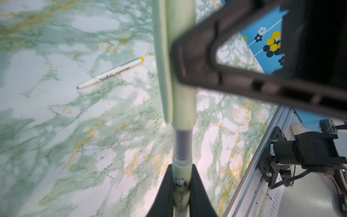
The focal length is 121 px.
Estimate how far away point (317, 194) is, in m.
0.44
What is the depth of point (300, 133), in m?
0.47
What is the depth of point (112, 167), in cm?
19.0
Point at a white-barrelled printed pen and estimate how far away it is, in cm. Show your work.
Pixel: (110, 72)
Edges: (77, 88), (143, 58)
Size in pixels = sqrt((143 - 77)^2 + (88 - 58)^2) = 72 px
Real size ≈ 13.0 cm
Depth = focal length * real size / size in pixels = 121 * 13.0 / 72 = 21.8 cm
